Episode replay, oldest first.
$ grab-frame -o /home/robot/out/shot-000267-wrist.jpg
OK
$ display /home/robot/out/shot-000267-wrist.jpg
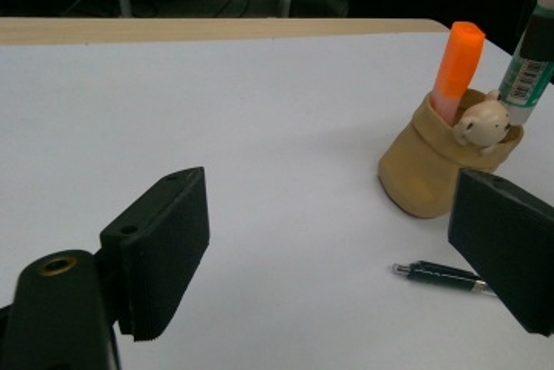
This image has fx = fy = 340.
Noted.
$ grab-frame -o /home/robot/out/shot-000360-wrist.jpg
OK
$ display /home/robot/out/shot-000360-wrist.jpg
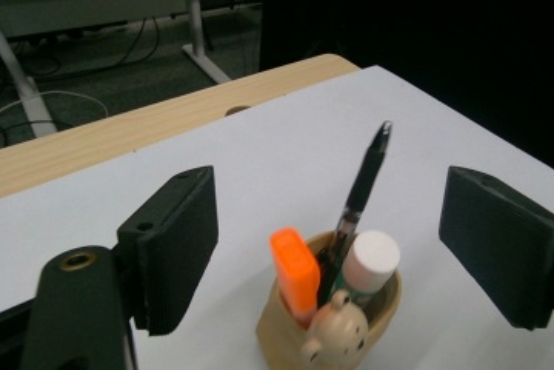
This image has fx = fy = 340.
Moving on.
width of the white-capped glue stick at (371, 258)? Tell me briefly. About 25 mm across.
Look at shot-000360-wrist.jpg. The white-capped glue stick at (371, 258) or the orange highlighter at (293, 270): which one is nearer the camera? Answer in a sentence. The orange highlighter is closer.
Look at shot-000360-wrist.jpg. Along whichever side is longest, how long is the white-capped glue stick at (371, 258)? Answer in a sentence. It's about 37 mm long.
